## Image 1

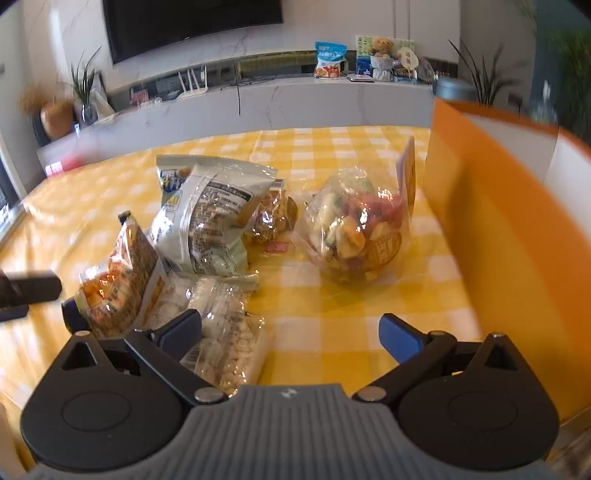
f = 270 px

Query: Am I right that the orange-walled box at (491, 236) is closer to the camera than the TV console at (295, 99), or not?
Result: Yes.
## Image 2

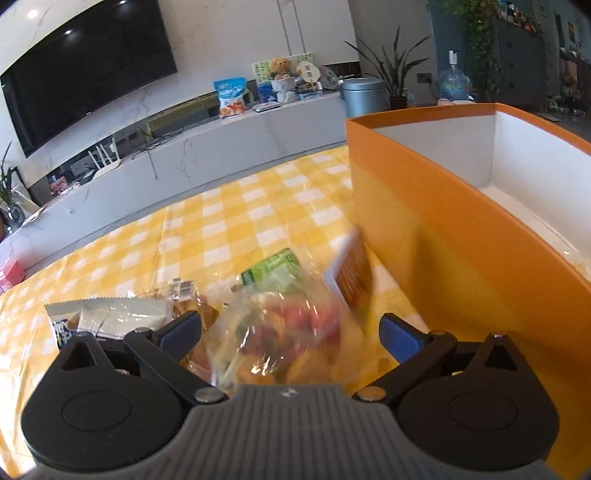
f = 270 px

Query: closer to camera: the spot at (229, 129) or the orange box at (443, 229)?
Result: The orange box at (443, 229).
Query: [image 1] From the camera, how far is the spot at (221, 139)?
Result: 0.45 m.
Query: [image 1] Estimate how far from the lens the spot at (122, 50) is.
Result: 1.21 m.
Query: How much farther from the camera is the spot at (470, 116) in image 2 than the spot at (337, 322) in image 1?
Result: 0.03 m.
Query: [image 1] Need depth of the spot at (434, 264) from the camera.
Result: 0.21 m.
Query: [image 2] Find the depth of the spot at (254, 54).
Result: 1.33 m.
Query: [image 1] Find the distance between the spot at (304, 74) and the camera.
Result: 1.46 m.
